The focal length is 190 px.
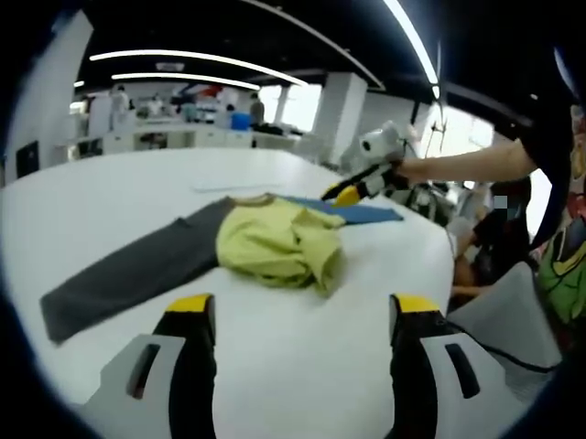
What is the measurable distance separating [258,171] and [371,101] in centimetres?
504.9

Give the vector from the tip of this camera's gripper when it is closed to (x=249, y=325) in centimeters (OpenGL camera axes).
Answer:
(-5.4, -7.1, -6.0)

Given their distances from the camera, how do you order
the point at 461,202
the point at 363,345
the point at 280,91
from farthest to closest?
the point at 280,91, the point at 461,202, the point at 363,345

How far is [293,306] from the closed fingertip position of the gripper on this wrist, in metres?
0.12

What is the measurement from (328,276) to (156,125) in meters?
2.81

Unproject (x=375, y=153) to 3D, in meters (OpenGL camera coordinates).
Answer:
(0.144, 0.119, -0.339)

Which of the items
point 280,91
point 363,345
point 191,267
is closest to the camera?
point 363,345

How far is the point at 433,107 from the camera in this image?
3.27 meters

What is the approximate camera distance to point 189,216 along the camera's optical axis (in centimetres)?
33.8

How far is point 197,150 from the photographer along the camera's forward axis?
86.9 cm

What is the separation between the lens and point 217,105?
5127 mm

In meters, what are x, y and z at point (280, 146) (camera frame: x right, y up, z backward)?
(-0.304, 1.049, -2.846)

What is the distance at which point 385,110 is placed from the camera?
4.12 m

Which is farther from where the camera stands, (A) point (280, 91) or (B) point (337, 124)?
(A) point (280, 91)

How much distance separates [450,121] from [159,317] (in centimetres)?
495.8

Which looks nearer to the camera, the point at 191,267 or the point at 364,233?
the point at 191,267

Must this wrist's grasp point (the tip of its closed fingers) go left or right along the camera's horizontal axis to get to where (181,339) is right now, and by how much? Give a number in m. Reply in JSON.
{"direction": "left", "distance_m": 0.048}

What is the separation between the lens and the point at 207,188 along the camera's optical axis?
0.47 m

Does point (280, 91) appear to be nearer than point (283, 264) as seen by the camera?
No

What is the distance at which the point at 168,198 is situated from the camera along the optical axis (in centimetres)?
37.7

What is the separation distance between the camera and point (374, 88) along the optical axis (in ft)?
13.62

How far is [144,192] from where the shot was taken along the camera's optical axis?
1.224 ft

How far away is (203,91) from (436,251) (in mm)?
6764

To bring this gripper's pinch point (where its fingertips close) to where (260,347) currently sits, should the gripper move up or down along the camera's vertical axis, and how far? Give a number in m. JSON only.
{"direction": "down", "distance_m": 0.085}

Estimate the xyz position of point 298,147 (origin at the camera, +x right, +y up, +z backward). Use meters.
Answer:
(-0.023, 0.985, -2.722)

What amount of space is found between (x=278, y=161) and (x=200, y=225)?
0.71 m

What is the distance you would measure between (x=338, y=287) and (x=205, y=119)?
244.44 inches
